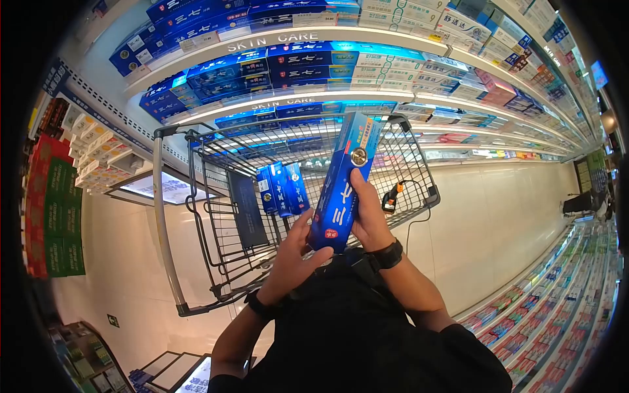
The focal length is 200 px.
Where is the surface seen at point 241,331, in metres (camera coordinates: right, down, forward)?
(-0.141, 0.219, 0.273)

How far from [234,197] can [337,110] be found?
1.583 ft

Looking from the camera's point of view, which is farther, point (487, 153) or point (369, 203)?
point (487, 153)

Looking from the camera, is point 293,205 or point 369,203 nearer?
point 369,203

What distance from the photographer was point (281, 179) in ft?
2.645

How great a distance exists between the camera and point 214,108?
512mm

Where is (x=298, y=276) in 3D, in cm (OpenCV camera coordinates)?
(-4.0, 11.3, 29.6)

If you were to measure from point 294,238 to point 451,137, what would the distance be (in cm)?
117.4

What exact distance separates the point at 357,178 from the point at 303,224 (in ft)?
0.373

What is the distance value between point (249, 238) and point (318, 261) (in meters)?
0.397

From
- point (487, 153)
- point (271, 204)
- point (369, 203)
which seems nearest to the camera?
point (369, 203)

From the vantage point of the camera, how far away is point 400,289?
1.032 ft

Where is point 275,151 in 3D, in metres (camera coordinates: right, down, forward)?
(-0.231, -0.245, 0.906)

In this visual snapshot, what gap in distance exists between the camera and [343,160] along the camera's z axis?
11.85 inches

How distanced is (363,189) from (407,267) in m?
0.158

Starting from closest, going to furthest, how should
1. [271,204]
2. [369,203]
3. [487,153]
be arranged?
1. [369,203]
2. [271,204]
3. [487,153]

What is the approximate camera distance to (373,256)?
32.1 centimetres

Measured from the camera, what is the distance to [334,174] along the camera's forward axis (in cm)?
31.1

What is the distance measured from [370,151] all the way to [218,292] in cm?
45.4

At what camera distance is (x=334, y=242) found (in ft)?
1.060

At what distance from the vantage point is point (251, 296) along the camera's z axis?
11.59 inches

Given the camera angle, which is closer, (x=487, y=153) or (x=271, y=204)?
(x=271, y=204)

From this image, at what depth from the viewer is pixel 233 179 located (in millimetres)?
649
